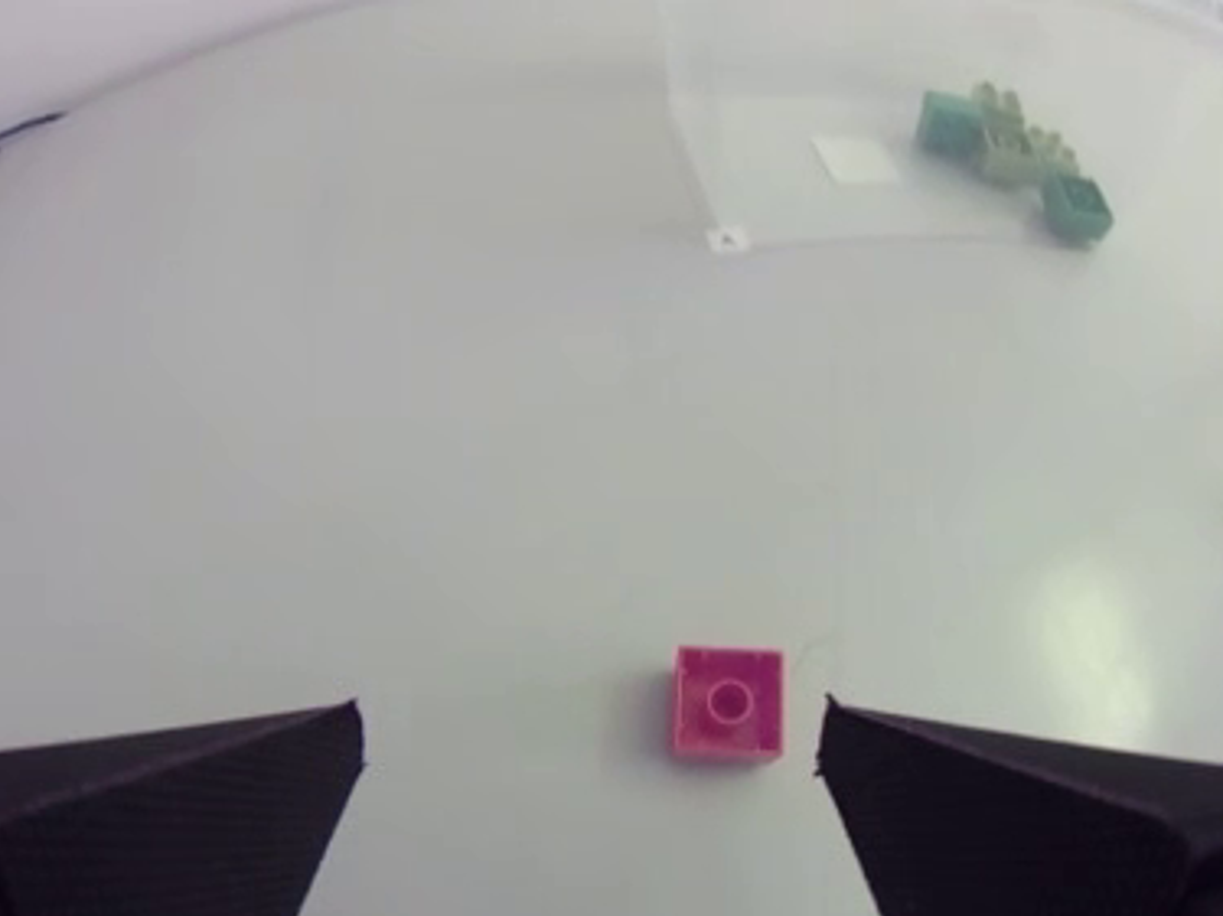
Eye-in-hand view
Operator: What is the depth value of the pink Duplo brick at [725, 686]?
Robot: about 21.2 cm
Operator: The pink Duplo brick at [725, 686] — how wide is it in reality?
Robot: about 3.2 cm
